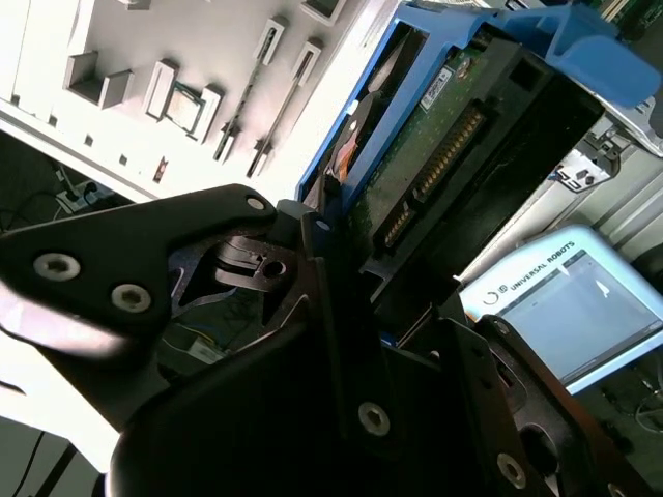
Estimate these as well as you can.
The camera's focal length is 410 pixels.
**The point at column 220, row 78 vs the disk at pixel column 435, row 144: is the first one farther from the camera?
[A] Yes [B] No**
[A] Yes

**What is the distance between the camera and the point at column 54, row 418?
[A] 0.008 m [B] 0.017 m [C] 0.034 m [D] 0.071 m**
[D] 0.071 m

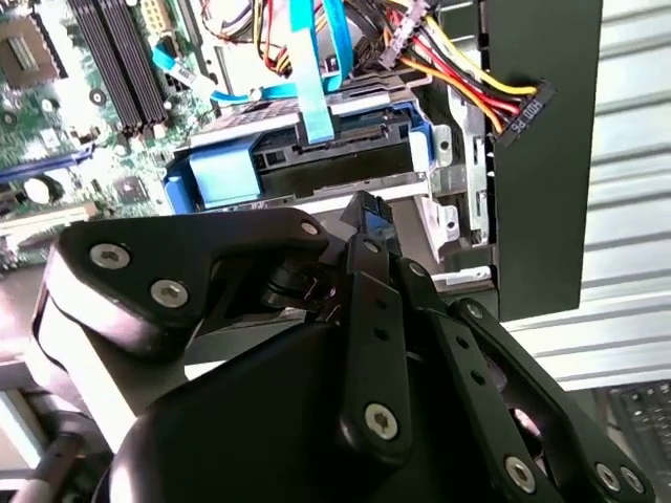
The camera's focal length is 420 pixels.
**The disk at pixel column 304, row 168 vs the point at column 417, row 434: is the first one farther from the camera?
[A] Yes [B] No**
[A] Yes

**What is the distance between the camera and the point at column 276, row 87?
[A] 0.239 m [B] 0.133 m**
[A] 0.239 m

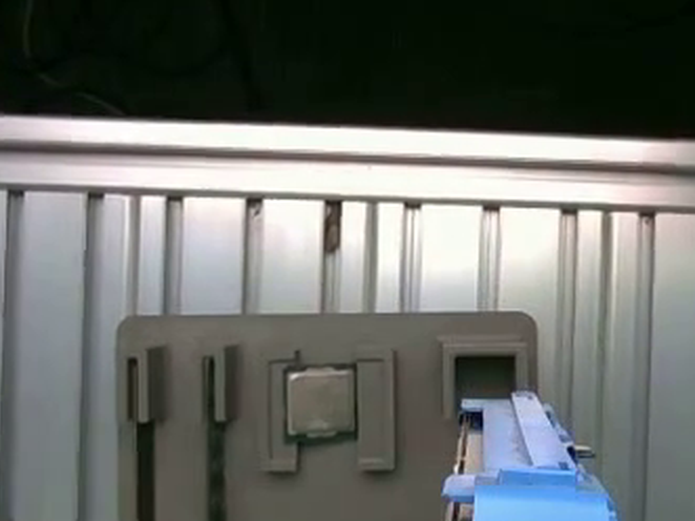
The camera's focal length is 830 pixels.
**What is the distance between the camera and the grey parts tray at pixel column 326, row 471?
[A] 0.259 m [B] 0.413 m**
[B] 0.413 m

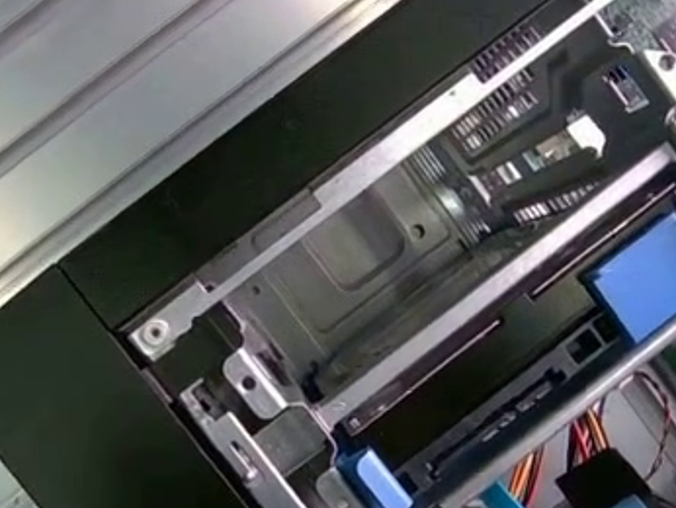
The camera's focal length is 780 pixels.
**What is the distance between the camera and the point at column 528, row 18?
[A] 0.554 m [B] 0.309 m [C] 0.172 m [D] 0.994 m**
[C] 0.172 m

